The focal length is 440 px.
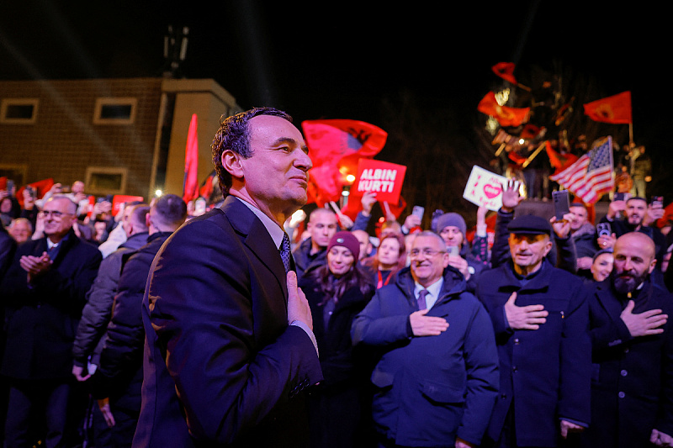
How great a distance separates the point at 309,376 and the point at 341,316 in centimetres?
289

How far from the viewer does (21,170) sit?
23062mm

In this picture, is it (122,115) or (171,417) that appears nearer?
(171,417)

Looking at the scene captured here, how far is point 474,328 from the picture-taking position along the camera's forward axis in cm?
359

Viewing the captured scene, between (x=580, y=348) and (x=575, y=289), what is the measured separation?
499mm

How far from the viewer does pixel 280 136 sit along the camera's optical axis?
1686mm

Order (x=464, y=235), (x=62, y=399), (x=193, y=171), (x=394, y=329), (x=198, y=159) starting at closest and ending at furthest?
(x=394, y=329) → (x=62, y=399) → (x=464, y=235) → (x=193, y=171) → (x=198, y=159)

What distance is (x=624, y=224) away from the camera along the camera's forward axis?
22.6 feet

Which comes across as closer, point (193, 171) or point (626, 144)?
point (193, 171)

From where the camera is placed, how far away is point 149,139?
22016mm

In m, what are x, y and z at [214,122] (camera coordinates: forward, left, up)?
(21.14, 5.91, 4.92)

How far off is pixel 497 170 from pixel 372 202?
1718cm

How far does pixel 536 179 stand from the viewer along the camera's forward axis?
655 inches

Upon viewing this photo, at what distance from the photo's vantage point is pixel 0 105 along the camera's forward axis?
23359mm

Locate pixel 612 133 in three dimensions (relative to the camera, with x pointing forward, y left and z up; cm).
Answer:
(2139, -1351, 444)

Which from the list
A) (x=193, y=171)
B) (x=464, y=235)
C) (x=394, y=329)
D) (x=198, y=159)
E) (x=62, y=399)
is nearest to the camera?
(x=394, y=329)

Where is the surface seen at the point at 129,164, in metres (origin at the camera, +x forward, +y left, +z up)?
(22.14, 10.49, 3.02)

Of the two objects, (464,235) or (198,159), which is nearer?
(464,235)

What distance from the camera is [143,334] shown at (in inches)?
142

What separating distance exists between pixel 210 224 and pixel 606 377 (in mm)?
4150

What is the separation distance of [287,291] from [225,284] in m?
0.36

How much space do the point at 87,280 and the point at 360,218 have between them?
14.1 ft

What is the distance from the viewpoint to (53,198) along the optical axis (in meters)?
4.79
